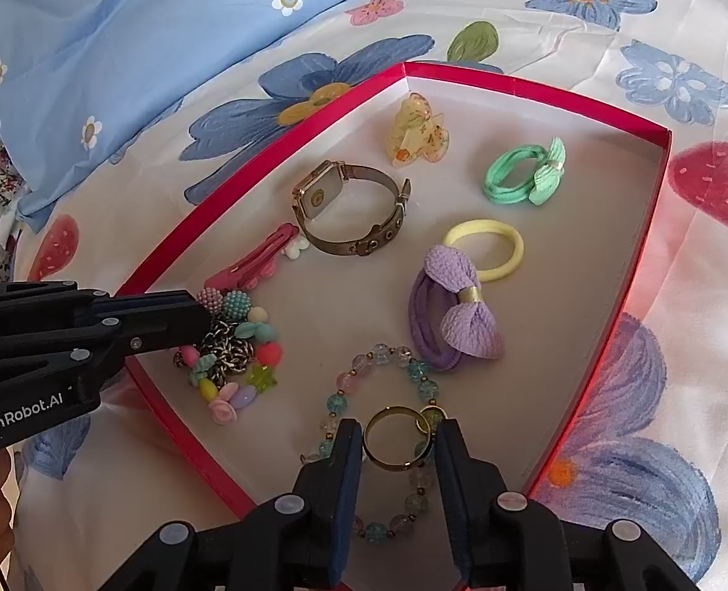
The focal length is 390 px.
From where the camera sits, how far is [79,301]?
0.452 ft

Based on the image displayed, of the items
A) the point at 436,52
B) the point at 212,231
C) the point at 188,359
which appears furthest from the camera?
the point at 436,52

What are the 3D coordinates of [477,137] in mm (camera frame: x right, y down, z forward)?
(71, -104, 227)

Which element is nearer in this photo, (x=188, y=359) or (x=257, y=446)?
(x=257, y=446)

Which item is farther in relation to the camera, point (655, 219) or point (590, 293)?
point (655, 219)

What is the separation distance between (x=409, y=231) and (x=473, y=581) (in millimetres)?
160

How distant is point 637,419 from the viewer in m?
0.107

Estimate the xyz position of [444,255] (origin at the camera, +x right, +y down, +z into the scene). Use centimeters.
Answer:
(3.1, -1.6, 14.8)

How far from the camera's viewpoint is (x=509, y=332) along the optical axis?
14.5 cm

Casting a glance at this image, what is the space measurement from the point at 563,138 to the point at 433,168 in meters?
0.090

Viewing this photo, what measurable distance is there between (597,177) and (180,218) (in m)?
0.267

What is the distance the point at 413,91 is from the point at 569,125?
12.6 cm

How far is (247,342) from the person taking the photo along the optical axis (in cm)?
17.0

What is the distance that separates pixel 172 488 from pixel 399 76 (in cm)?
31.3

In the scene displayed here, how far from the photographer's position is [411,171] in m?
0.220

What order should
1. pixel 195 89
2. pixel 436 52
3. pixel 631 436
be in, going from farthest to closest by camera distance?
pixel 195 89 > pixel 436 52 > pixel 631 436

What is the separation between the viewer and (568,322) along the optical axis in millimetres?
139

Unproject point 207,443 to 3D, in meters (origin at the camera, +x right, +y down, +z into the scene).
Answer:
(-0.068, 0.062, 0.147)

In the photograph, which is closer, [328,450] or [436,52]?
[328,450]

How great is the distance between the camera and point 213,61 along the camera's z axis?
42.2cm

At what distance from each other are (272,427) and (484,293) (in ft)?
0.342

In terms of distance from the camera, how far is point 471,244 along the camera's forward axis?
6.95 inches

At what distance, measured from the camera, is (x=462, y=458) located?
9.1 centimetres
